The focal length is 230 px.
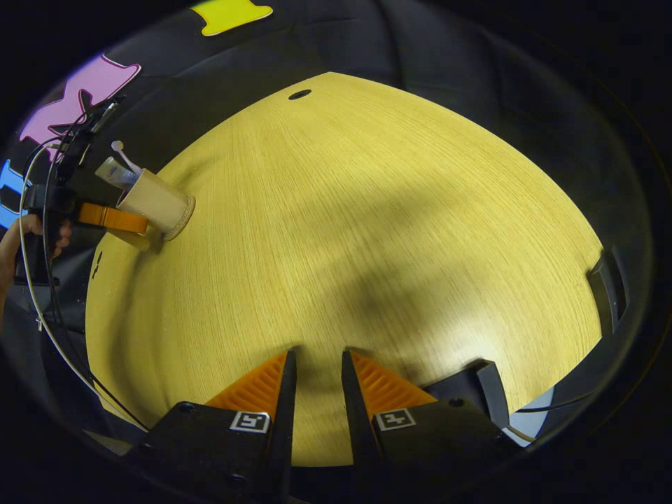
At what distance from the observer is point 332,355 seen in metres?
0.148

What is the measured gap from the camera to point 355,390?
94 millimetres

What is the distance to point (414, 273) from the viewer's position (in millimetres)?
156

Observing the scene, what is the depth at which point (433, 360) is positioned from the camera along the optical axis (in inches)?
4.91

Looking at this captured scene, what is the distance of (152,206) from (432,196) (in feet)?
1.149

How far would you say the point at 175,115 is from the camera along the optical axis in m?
0.334

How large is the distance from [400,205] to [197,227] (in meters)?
0.260

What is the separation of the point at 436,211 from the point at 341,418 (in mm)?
197

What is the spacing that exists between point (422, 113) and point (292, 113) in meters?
0.232

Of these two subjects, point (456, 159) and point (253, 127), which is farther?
point (253, 127)

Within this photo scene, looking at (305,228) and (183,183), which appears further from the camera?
(183,183)

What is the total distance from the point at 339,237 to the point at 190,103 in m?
0.532

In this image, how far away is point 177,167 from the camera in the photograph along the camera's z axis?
0.411m

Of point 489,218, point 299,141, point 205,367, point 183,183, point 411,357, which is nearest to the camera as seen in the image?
point 411,357

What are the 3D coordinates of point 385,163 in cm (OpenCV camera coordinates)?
(5.2, -10.1, 20.9)

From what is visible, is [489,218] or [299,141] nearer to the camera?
[489,218]

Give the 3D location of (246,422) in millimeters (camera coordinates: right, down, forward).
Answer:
(-30, 72, 55)

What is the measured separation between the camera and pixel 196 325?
19.8cm

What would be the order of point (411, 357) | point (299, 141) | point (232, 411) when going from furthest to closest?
1. point (299, 141)
2. point (411, 357)
3. point (232, 411)

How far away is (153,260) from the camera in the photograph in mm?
279

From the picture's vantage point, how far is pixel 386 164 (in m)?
0.208

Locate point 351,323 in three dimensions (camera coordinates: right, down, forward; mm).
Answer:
(12, 58, 155)

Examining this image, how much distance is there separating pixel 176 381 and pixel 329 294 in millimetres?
228
